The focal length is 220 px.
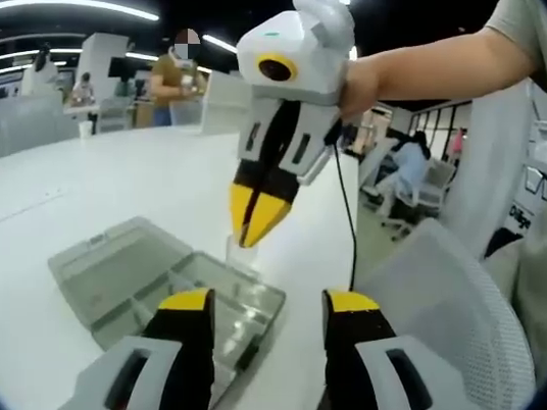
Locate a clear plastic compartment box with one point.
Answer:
[122, 266]

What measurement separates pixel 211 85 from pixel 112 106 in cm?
211.8

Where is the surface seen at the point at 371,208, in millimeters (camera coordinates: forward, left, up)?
(2778, -1358, -55)

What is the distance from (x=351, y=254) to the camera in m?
0.391

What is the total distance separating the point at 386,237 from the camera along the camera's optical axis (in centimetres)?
215.9

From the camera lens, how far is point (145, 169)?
0.529m

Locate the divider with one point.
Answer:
(239, 254)

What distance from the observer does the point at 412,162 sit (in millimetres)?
2097

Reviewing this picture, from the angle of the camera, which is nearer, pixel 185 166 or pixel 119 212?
pixel 119 212

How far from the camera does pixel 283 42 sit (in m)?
0.103

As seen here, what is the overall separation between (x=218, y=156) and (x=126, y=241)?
23.64 inches

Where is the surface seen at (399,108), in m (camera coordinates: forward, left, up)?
(4.686, -3.412, 2.542)

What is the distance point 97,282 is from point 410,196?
2.623m

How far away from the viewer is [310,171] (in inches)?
6.23

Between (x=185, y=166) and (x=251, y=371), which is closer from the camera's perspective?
(x=251, y=371)

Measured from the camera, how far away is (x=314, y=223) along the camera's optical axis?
473 millimetres

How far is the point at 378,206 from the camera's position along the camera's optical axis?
270.8 cm

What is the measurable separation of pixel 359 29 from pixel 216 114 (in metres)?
3.117

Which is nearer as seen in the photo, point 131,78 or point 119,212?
point 119,212
